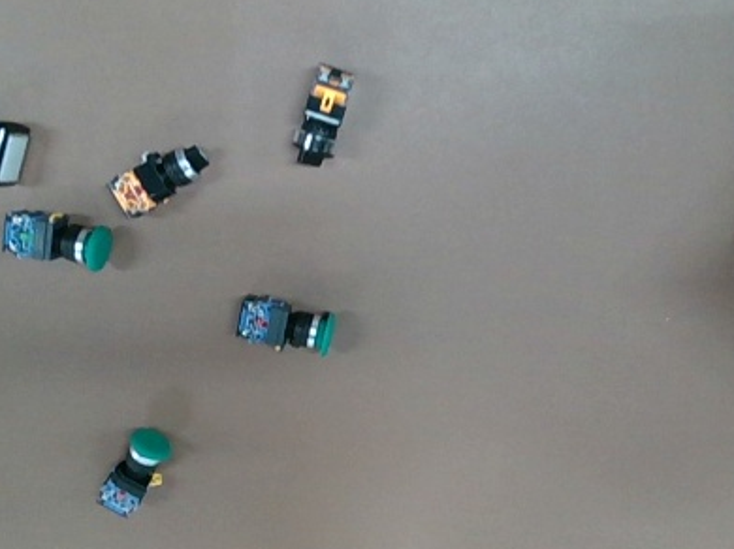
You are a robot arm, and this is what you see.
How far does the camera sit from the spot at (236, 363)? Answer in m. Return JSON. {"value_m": 0.635}
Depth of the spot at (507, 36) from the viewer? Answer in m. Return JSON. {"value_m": 0.579}
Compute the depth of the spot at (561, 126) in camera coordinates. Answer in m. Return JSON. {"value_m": 0.594}
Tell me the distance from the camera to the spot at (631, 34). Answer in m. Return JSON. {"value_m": 0.579}
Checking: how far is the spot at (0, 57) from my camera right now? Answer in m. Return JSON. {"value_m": 0.580}
